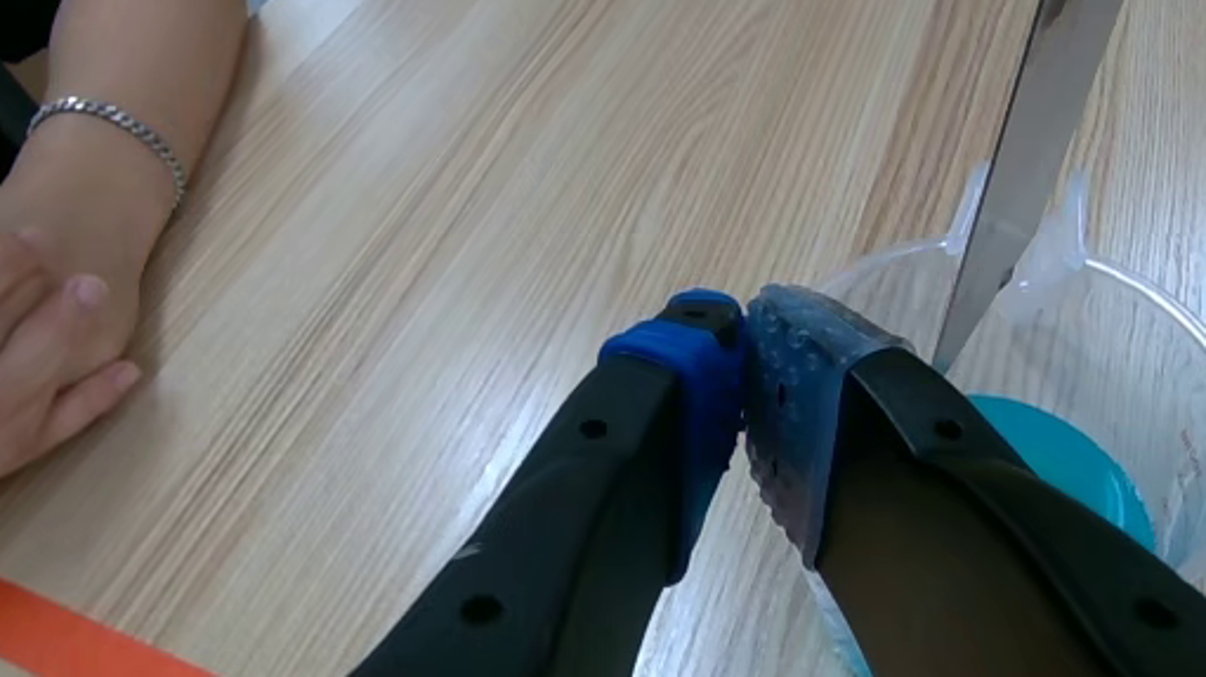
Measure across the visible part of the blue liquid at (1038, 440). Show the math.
Actual size ≈ 4.9 cm
Opposite edges: (971, 396), (1145, 510)
Size in pixels = √((1145 - 971)² + (510 - 396)²) = 208 px
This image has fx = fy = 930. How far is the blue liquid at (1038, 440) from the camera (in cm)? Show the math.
Distance = focal length × actual size / size in pixels = 930 × 4.9 / 208 = 21.9 cm
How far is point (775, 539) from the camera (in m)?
0.264
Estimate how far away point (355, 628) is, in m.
0.271
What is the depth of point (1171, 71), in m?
0.363
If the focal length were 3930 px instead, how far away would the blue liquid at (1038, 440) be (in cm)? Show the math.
Distance = focal length × actual size / size in pixels = 3930 × 4.9 / 208 = 92.6 cm
